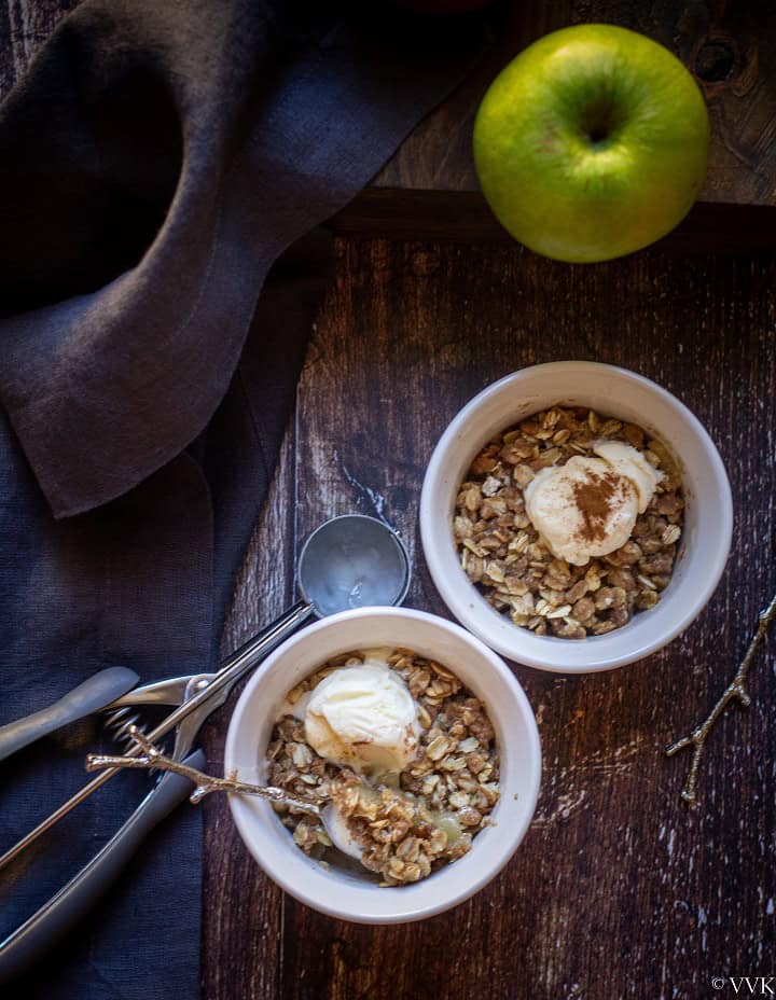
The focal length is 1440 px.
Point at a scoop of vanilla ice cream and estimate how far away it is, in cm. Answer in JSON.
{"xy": [363, 719], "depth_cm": 45.7}
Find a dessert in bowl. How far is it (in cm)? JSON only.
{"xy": [386, 765], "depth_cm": 46.8}
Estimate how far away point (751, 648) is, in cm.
49.8
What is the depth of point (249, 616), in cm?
49.7
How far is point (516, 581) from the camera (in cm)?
47.7
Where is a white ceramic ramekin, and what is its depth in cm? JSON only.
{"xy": [474, 677], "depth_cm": 46.8}
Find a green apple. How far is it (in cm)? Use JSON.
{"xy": [591, 143], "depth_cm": 43.4}
